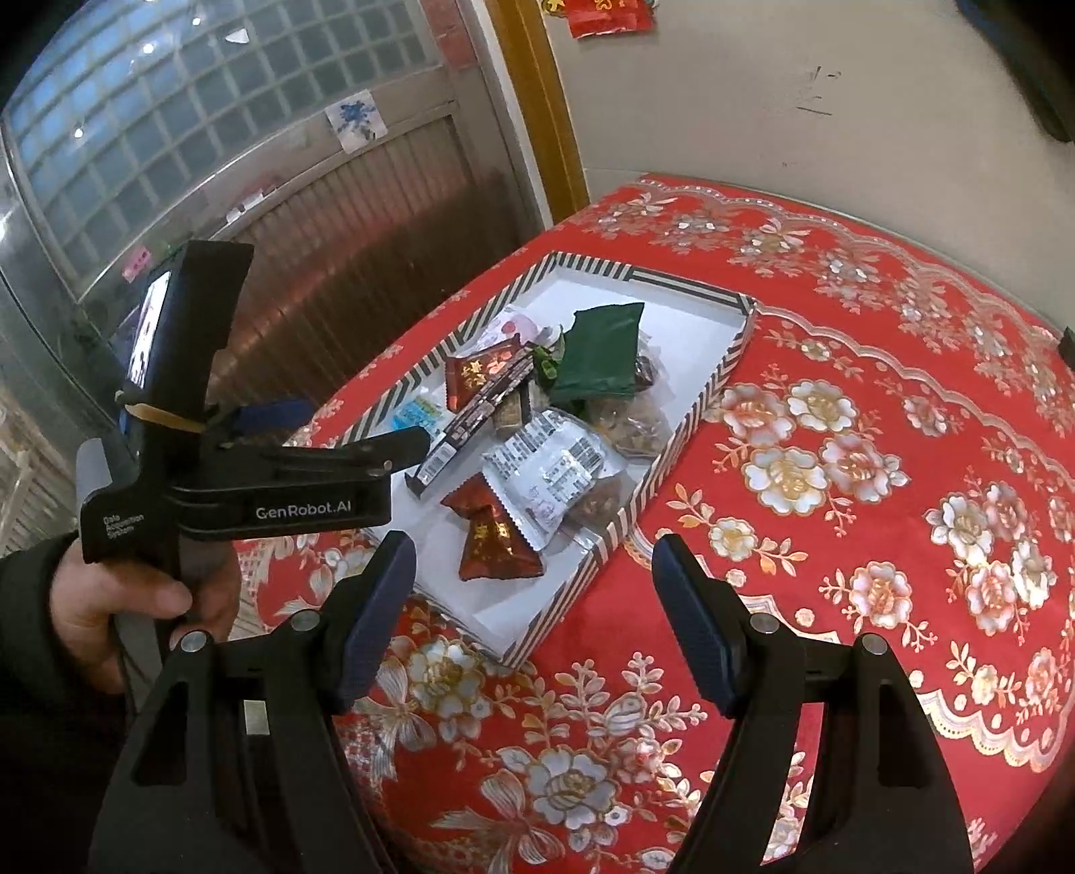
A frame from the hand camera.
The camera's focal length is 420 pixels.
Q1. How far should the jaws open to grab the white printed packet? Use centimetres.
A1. 6.2 cm.

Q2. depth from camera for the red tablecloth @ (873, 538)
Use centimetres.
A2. 19.4 cm.

